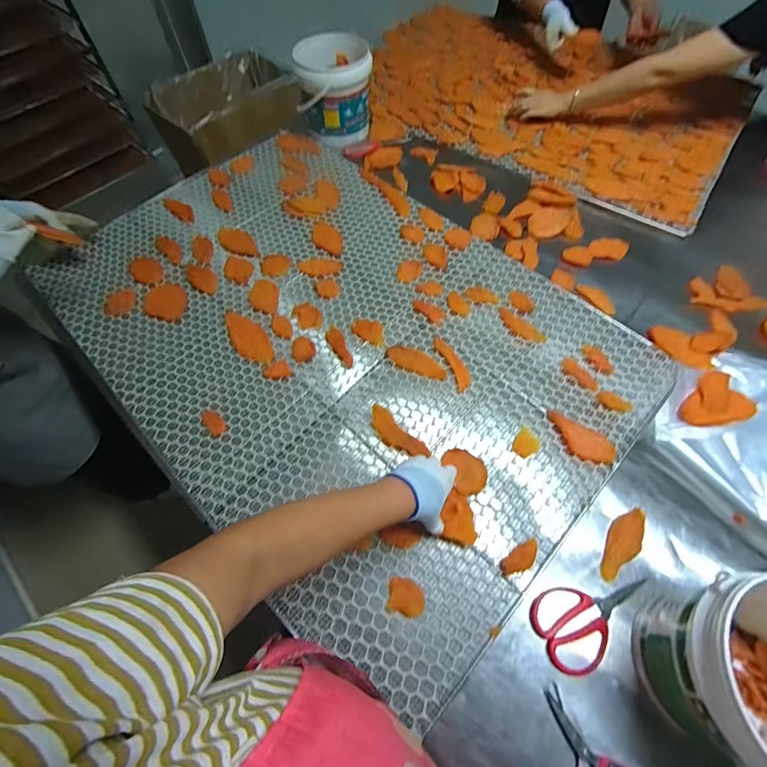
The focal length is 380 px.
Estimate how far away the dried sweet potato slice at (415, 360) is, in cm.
72.1
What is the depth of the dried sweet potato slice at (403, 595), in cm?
53.8
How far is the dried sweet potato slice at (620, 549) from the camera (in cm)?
57.6
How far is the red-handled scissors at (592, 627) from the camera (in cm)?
52.3
